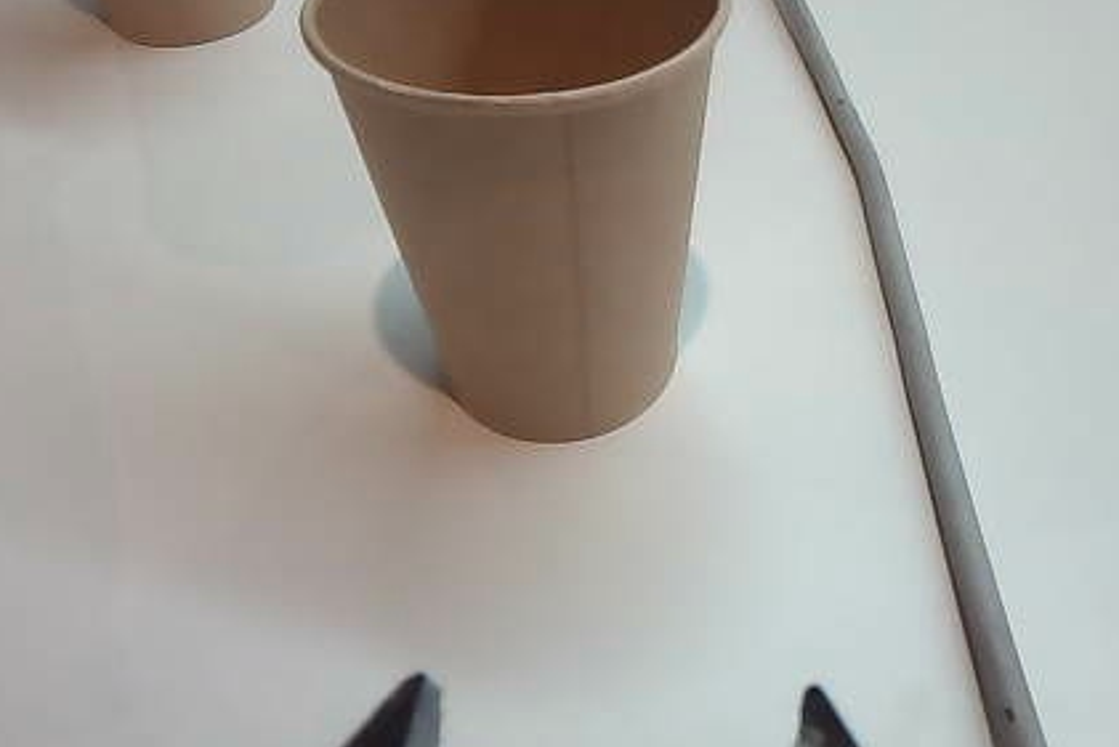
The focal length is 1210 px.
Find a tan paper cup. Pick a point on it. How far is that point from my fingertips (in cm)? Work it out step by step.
Where the fingertips would meet: pixel (609, 711), depth: about 9.6 cm
Tan paper cup: pixel (535, 176), depth: about 20.6 cm
Ahead = object depth - fingertip depth = 20.6 - 9.6 = 11.0 cm
Right of the fingertips: about -2.3 cm
Down from the fingertips: about -4.8 cm
Total distance = sqrt(ahead^2 + right^2 + down^2) = sqrt(11.0^2 + (-2.3)^2 + (-4.8)^2) = 12.2 cm
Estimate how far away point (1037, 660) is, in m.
0.220
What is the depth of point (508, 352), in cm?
24.1
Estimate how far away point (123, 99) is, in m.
0.366
